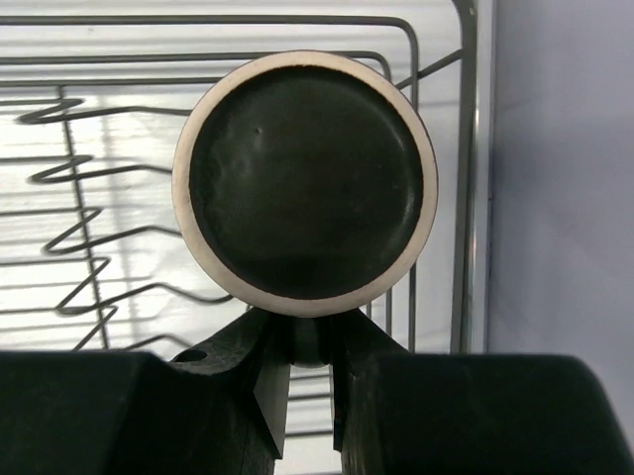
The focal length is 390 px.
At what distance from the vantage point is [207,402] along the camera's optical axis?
49mm

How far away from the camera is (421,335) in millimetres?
288

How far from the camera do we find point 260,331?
9.1 cm

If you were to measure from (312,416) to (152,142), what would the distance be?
0.735 ft

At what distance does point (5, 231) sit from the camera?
0.799 ft

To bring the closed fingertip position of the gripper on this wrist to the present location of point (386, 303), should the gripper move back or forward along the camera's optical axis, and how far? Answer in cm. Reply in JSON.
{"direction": "forward", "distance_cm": 12.1}

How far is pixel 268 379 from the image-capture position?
0.082m

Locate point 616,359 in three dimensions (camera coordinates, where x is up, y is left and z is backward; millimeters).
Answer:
(-68, -159, -210)

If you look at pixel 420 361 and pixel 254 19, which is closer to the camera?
pixel 420 361

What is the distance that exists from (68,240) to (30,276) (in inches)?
1.41

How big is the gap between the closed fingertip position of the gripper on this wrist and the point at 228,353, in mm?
74

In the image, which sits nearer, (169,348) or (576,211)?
(576,211)

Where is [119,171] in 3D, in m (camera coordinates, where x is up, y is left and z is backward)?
(0.040, 0.129, -0.243)

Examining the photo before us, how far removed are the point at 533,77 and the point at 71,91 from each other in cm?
28.8

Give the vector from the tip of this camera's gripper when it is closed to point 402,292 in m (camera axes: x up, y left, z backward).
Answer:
(-0.021, -0.060, -0.123)

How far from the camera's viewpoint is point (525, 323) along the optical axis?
28.5 cm

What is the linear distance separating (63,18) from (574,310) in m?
0.350

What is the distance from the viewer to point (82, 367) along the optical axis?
0.034 metres

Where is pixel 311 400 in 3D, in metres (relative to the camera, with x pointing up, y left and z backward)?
(-0.121, 0.010, -0.285)

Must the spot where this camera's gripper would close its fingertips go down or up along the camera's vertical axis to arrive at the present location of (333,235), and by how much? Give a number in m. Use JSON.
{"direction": "up", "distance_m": 0.019}

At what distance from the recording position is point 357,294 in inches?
3.04

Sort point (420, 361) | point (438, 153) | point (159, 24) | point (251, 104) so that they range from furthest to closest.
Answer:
point (438, 153)
point (159, 24)
point (251, 104)
point (420, 361)

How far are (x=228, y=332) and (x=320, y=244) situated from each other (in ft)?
0.108

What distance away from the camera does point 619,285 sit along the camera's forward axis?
0.203m

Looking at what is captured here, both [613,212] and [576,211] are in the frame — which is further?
[576,211]

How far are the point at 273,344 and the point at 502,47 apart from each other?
0.262 metres

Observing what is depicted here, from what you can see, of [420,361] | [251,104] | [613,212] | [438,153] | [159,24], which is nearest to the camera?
[420,361]
